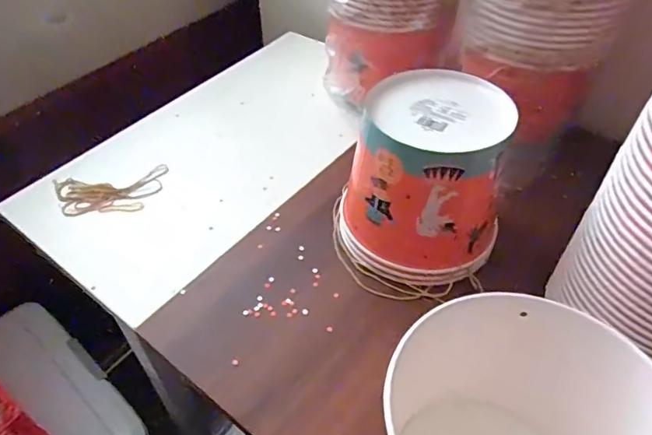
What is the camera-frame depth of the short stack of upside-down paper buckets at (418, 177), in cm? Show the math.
Edge pixels: (447, 69), (406, 283)
Actual size parallel to the image plane ≈ 21.8 cm
Size in the image = sqrt((447 - 406)^2 + (283 - 69)^2) = 218 px
Focal length ≈ 480 px
Depth = focal length * actual size / size in the image = 480 * 21.8 / 218 = 48.0 cm
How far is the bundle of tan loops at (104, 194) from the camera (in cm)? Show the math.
Edge pixels: (54, 187), (169, 170)
Actual size parallel to the image plane ≈ 14.7 cm
Size in the image = sqrt((169 - 54)^2 + (187 - 170)^2) = 116 px
Depth = focal length * actual size / size in the image = 480 * 14.7 / 116 = 60.8 cm
